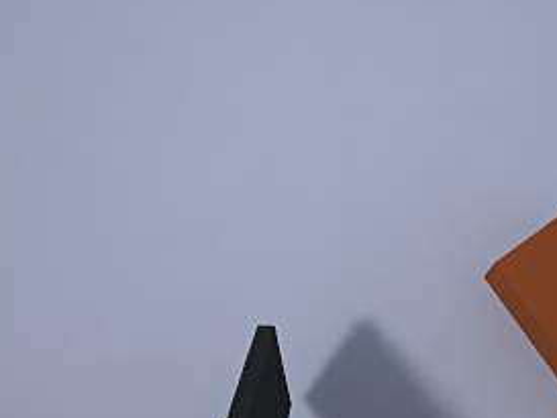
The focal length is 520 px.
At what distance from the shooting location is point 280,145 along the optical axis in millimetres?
129

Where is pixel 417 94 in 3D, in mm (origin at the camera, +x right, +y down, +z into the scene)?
(34, -29, 125)

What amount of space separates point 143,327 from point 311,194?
0.05 meters

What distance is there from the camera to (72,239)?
0.442 feet

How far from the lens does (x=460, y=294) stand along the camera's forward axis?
0.355 ft

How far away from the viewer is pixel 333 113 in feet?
0.42

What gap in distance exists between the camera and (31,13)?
17.0 centimetres

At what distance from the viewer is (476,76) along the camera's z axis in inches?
4.86

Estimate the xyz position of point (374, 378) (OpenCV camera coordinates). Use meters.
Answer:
(0.019, 0.036, 0.107)

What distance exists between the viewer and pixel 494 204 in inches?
4.42

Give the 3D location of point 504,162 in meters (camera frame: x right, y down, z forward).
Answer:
(0.053, -0.011, 0.115)

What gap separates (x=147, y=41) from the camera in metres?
0.15

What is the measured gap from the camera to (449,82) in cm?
12.5
